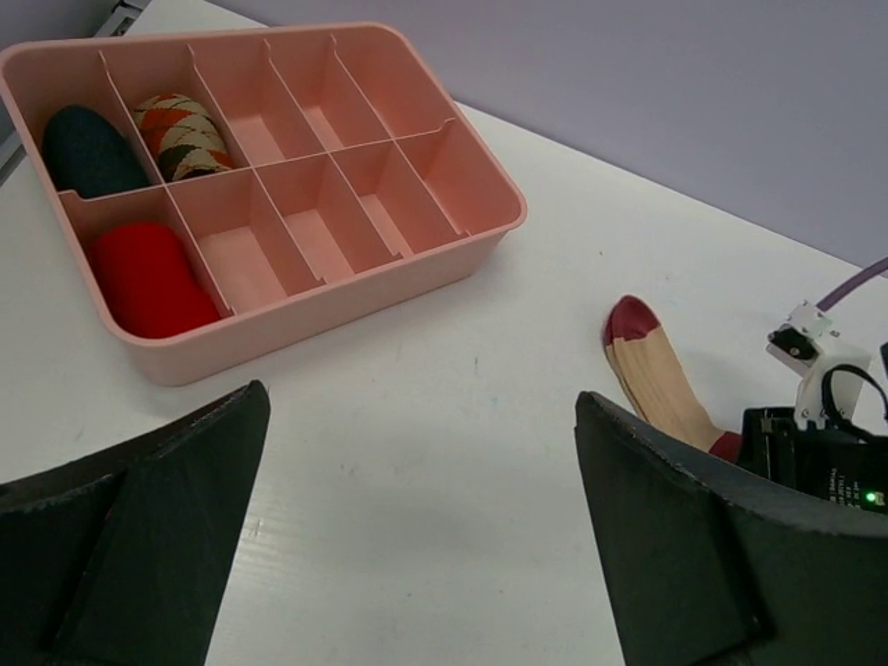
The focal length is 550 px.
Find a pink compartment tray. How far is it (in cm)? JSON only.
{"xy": [353, 218], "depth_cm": 41.2}
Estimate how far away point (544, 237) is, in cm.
54.2
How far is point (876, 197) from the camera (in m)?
0.633
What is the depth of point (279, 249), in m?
0.388
